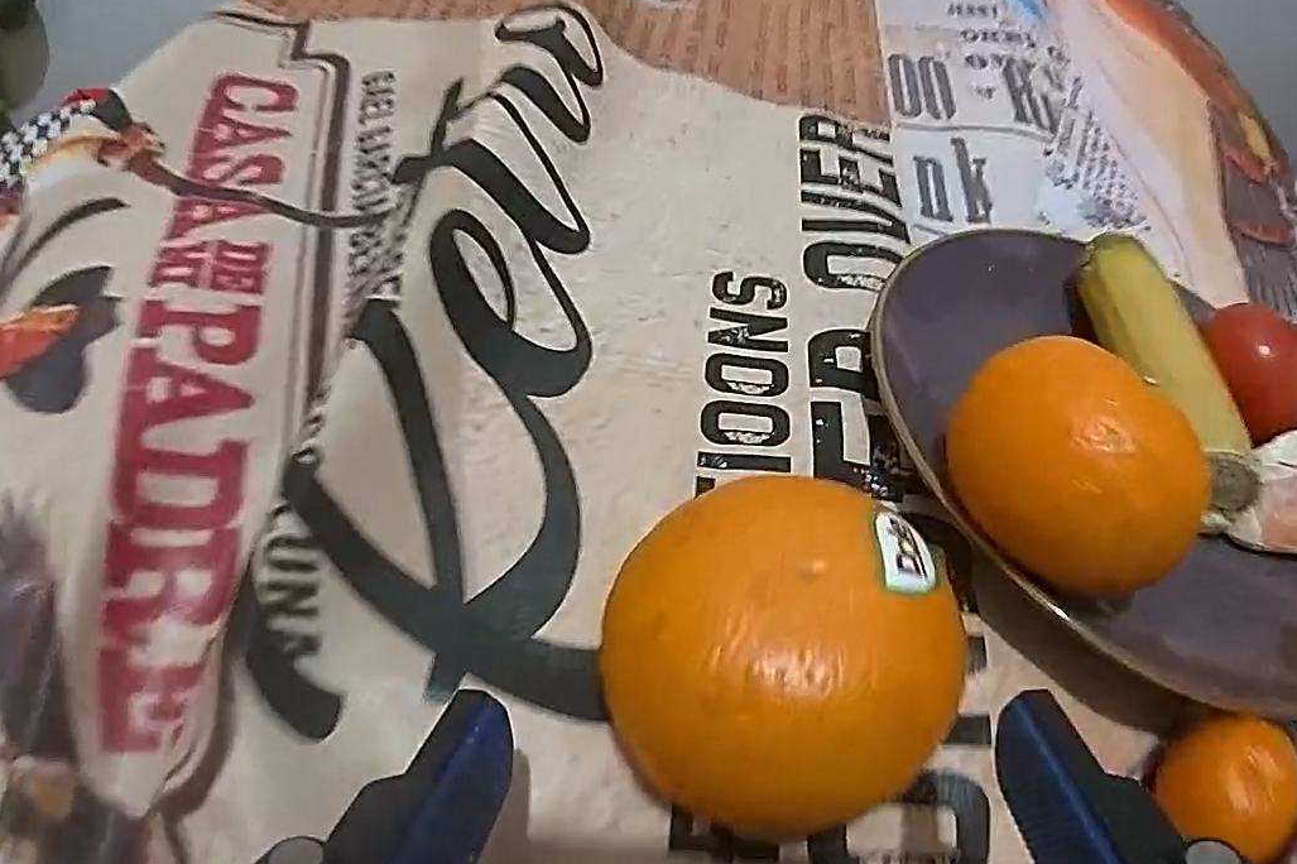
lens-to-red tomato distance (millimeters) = 211
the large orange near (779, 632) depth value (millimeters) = 119
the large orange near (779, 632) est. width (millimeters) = 62
